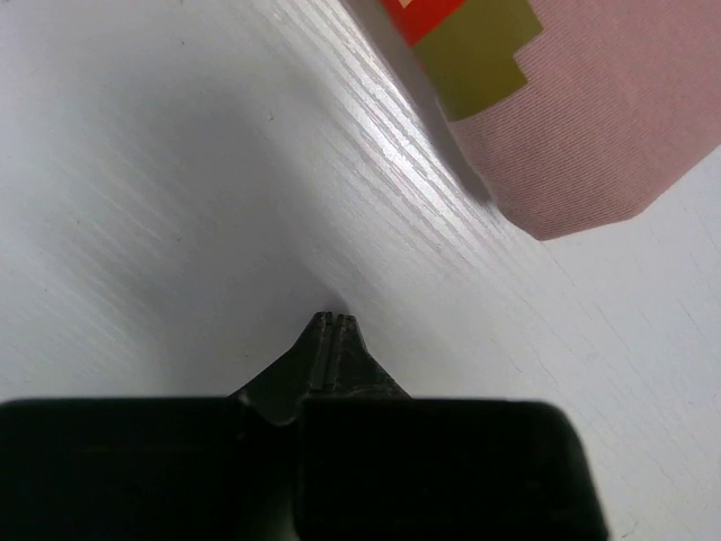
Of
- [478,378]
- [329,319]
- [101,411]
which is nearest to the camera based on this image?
[101,411]

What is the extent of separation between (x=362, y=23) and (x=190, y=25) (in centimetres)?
4.5

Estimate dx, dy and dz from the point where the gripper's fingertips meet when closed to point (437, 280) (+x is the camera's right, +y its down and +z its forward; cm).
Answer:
(3.4, -1.5, -0.1)

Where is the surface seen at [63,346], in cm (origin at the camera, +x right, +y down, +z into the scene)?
(-9.4, 2.3, 14.3)

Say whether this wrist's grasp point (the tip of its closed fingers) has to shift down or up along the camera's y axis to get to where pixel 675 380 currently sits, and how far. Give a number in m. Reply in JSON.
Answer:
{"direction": "down", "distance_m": 0.026}

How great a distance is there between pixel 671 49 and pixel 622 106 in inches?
0.54

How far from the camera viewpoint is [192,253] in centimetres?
13.6

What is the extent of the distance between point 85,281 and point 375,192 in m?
0.094

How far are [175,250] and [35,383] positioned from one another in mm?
69

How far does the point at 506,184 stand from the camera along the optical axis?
0.359 feet

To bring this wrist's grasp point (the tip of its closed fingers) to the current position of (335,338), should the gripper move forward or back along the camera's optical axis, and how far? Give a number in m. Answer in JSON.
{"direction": "back", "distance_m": 0.032}

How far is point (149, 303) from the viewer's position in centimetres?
14.0

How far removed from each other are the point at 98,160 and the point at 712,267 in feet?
0.678

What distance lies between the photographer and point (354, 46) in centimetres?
11.9

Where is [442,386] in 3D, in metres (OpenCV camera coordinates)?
(0.034, 0.041, 0.164)

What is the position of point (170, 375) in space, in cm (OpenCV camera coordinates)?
(-6.2, 3.5, 15.1)

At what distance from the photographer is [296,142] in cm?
12.7

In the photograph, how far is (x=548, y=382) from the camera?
0.169m

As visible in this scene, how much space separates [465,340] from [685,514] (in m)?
0.155

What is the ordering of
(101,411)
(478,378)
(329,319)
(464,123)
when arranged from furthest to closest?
(478,378) > (329,319) > (464,123) > (101,411)

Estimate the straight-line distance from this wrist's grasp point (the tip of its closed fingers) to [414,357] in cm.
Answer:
3.2

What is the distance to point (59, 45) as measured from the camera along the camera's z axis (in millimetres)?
112

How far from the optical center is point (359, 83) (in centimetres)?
12.3

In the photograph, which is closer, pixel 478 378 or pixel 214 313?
pixel 214 313

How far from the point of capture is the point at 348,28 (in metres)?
0.117

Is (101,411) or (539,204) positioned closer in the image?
(101,411)

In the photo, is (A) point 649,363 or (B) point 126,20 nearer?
(B) point 126,20
